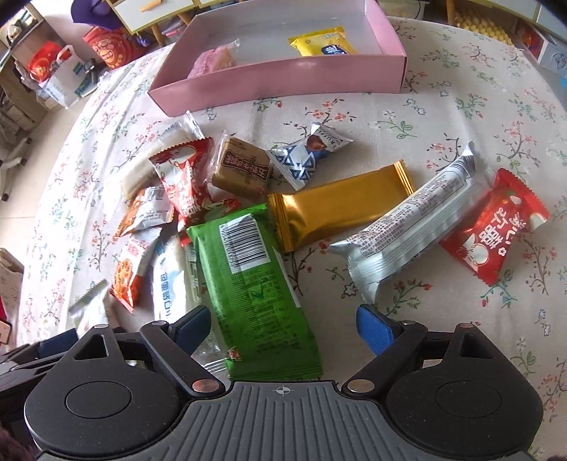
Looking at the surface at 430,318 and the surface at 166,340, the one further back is the surface at 430,318.
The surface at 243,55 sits 26.8 centimeters from the camera.
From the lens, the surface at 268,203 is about 17.7 centimeters away.
